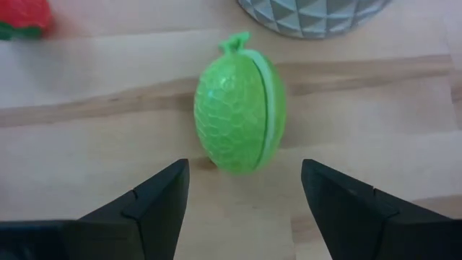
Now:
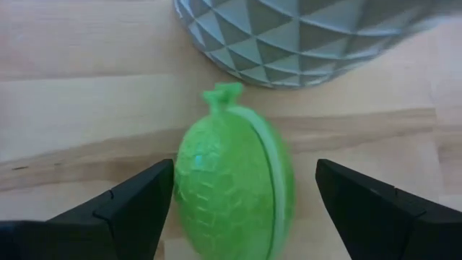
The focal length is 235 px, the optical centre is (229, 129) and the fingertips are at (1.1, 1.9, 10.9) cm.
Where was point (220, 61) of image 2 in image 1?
[261, 14]
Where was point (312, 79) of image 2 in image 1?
[336, 24]
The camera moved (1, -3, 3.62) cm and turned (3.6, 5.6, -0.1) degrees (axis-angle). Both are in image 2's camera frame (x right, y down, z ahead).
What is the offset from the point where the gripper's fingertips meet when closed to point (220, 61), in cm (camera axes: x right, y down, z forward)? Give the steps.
Same point in image 1: (261, 14)
Lens distortion: small, but there's too little parallax to triangulate reliably
Estimated depth ≈ 12.4 cm
Right of the camera = (x - centre x) · depth / focal length = (220 - 229) · 12.4 / 235 = -0.5 cm
Down from the camera = (y - centre y) · depth / focal length = (61 - 129) · 12.4 / 235 = -3.6 cm
Offset = (right, down, depth) - fingertips = (-0.5, -3.6, 12.4) - (1.1, 1.9, 10.9) = (-1.6, -5.5, 1.5) cm
If I closed now, would that point be between the fingertips? no
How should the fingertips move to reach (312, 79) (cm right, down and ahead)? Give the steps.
Same point in image 1: (336, 24)
Lens distortion: small
With the camera's turn undone = (336, 24) rotated by (-3.6, -5.6, 0.1) degrees = (307, 45)
Shift in y = 45 - 79 = -34 px
Pixels from centre = 45 - 129 = -84 px
Depth = (focal length · move down - pixels from centre · move ahead) / shift = (235 · (-3) - (-84) · 3.62) / (-34) = (-705 - (-304.08)) / (-34) = -400.92 / (-34) = 11.8 cm
Right of the camera = (x - centre x) · depth / focal length = (312 - 229) · 11.8 / 235 = 4.2 cm
Down from the camera = (y - centre y) · depth / focal length = (79 - 129) · 11.8 / 235 = -2.5 cm
Offset = (right, down, depth) - fingertips = (4.2, -2.5, 11.8) - (1.1, 1.9, 10.9) = (3.1, -4.4, 0.9) cm
If I closed now, would that point be between the fingertips? no
